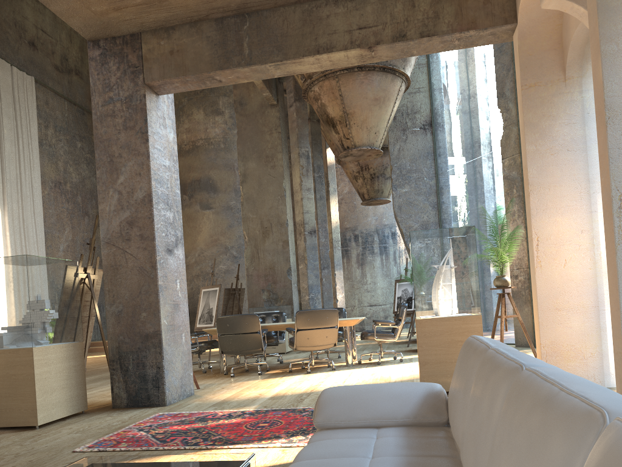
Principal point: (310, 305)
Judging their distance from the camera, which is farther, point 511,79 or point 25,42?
point 25,42

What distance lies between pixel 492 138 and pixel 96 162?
11.3m

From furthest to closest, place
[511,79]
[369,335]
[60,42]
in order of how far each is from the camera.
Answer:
[60,42] → [511,79] → [369,335]

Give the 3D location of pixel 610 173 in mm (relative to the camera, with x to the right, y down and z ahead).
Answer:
(1662, -732, 2960)

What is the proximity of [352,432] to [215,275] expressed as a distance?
17757 millimetres

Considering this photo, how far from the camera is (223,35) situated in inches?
210

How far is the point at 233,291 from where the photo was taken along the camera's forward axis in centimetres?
1285

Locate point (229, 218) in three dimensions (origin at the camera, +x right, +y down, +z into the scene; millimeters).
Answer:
(-2968, -3187, 19537)

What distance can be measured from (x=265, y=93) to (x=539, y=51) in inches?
311

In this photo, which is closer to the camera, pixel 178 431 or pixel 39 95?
pixel 178 431

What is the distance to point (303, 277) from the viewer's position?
11.5 metres

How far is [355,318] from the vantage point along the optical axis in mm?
8282

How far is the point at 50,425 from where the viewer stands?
4.86 meters

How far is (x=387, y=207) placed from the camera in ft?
60.8

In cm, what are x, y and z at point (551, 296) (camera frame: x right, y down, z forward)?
(218, -8, 483)

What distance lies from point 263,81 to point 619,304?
388 inches

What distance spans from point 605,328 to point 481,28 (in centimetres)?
2319

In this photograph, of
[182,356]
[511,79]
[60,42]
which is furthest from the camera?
[60,42]

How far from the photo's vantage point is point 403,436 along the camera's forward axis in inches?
81.1

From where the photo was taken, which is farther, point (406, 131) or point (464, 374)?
point (406, 131)

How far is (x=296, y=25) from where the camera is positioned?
5.19 m

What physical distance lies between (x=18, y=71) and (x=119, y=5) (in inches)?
536

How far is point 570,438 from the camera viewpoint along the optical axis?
742 mm
